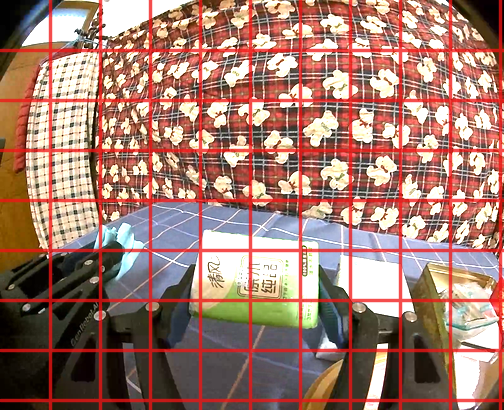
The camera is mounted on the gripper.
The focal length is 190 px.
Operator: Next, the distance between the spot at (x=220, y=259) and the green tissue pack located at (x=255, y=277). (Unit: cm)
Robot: approx. 2cm
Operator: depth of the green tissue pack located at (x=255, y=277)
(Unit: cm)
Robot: approx. 9cm
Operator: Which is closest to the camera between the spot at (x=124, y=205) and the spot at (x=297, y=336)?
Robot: the spot at (x=297, y=336)
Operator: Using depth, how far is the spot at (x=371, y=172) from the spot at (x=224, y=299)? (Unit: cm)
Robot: approx. 42cm
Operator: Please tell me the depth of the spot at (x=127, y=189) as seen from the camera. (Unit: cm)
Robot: approx. 69cm
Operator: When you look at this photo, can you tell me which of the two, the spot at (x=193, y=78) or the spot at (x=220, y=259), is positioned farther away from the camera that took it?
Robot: the spot at (x=193, y=78)
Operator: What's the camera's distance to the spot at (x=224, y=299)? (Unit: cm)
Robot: approx. 9cm
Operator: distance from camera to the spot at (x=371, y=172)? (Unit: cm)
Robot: approx. 37cm
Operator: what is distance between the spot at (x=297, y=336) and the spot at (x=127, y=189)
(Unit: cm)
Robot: approx. 81cm
